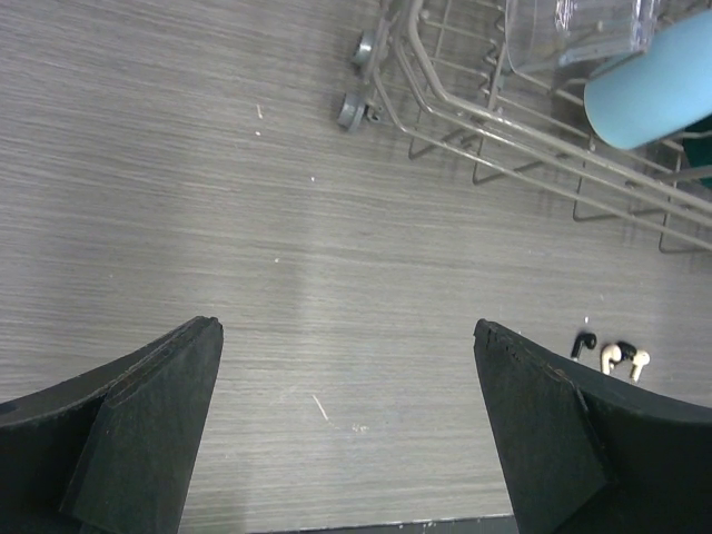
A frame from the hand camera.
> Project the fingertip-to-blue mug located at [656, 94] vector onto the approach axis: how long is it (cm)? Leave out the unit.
23.5
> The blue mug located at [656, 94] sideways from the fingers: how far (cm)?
right: 23.8
